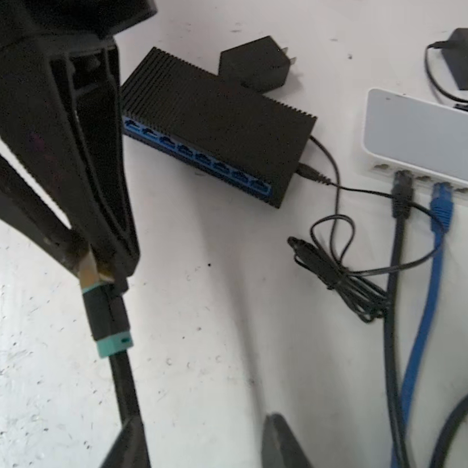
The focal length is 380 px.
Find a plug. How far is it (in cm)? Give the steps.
Location: (254, 65)
Opposite edges: (227, 50), (287, 73)
Size in pixels = √((287 − 227)² + (73 − 50)²) = 64 px
Actual size ≈ 5.3 cm
Depth = focal length × actual size ÷ size in pixels = 380 × 5.3 ÷ 64 = 31.5 cm
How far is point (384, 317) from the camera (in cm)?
23.7
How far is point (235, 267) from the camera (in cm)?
25.3
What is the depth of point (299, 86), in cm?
33.6
